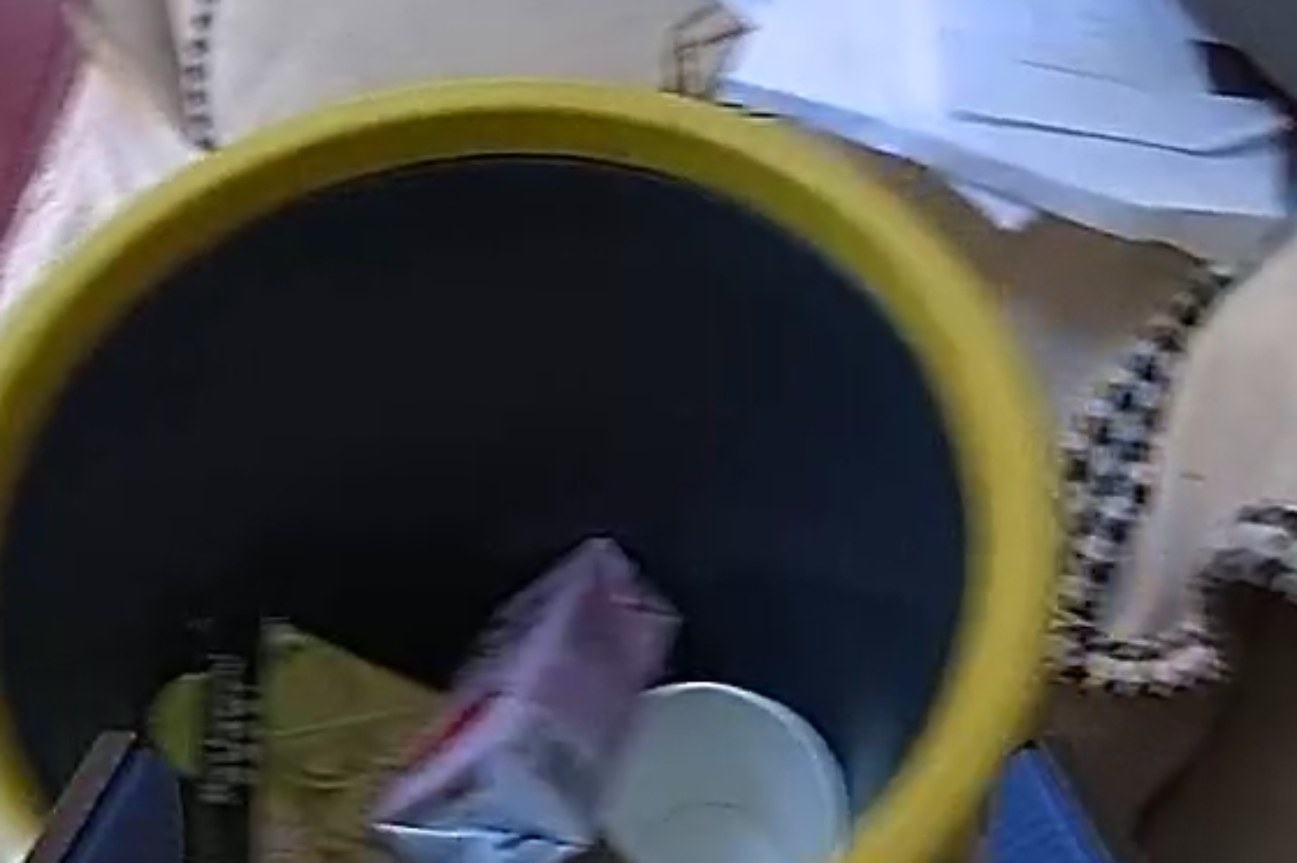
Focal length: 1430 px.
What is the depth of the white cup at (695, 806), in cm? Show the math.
Real size ≈ 6.9 cm
Edges: (610, 848), (825, 744)
Size in the image = √((825 − 610)² + (848 − 744)²) = 239 px
Depth = focal length × real size / size in the image = 1430 × 6.9 / 239 = 41.3 cm
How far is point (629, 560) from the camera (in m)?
0.44
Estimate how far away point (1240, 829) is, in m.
0.54
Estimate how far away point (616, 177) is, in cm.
34.0
